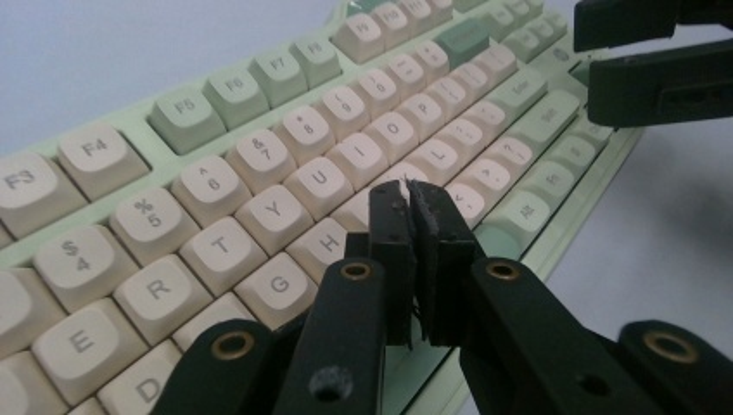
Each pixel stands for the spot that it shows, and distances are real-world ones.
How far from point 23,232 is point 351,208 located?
0.291ft

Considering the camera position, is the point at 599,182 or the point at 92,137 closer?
the point at 92,137

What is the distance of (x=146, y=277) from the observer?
0.314ft

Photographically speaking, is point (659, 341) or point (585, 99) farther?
point (585, 99)

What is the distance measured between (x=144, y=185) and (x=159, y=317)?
0.141 feet

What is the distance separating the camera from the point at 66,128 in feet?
0.504

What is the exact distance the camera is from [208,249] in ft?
0.337

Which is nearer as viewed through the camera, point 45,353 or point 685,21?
point 45,353

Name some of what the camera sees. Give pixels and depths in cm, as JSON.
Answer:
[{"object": "home-row keys", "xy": [358, 210], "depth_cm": 12.1}]

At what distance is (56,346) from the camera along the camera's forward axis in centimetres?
8.4

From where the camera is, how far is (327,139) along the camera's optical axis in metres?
0.132

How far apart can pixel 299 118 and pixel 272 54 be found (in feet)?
0.101

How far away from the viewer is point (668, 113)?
0.393ft

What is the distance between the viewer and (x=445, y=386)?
10.5 cm

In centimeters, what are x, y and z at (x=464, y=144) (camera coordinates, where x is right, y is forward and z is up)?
(3.8, 14.7, 2.5)

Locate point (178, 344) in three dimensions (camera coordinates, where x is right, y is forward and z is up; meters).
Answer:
(-0.046, 0.092, -0.034)

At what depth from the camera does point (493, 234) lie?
129mm

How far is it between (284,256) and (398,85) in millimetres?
89
